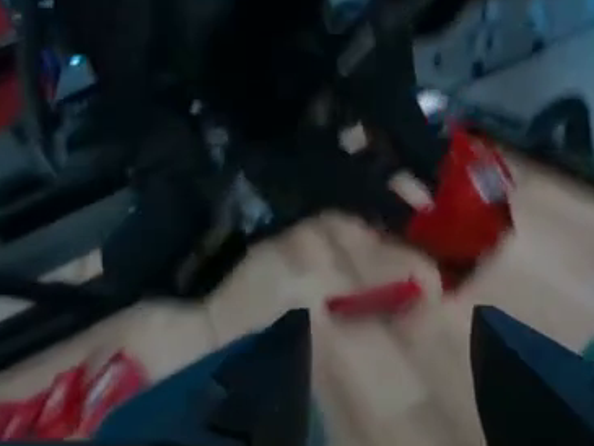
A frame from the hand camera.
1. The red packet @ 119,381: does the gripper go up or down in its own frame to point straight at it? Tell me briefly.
The gripper should go down.
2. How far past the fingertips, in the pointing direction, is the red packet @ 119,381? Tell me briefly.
Something like 0.309 m.
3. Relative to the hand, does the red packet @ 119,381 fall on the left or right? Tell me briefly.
I'd say left.
